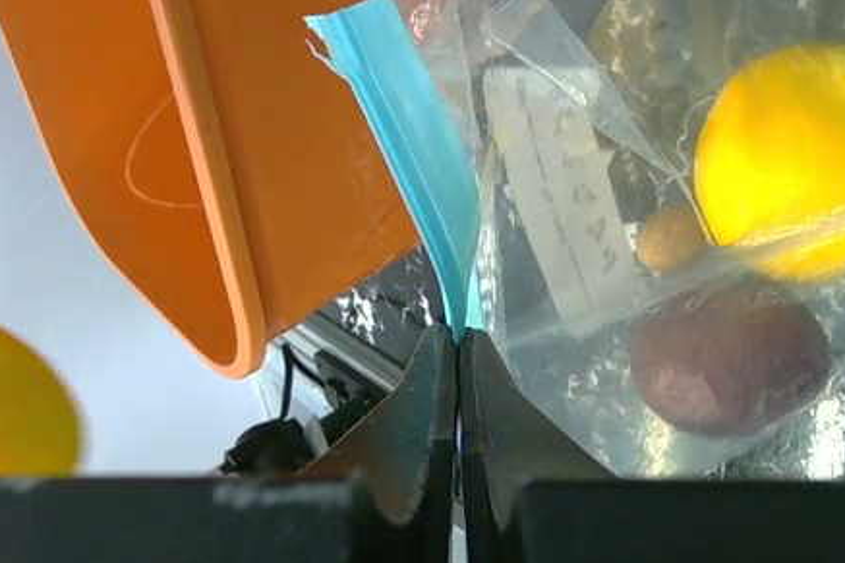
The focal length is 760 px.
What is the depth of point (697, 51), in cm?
27.7
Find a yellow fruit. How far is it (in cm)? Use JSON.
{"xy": [815, 142], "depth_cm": 21.4}
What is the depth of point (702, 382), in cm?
24.7
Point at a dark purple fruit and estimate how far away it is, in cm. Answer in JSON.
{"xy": [728, 360], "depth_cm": 24.8}
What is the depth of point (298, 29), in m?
0.310
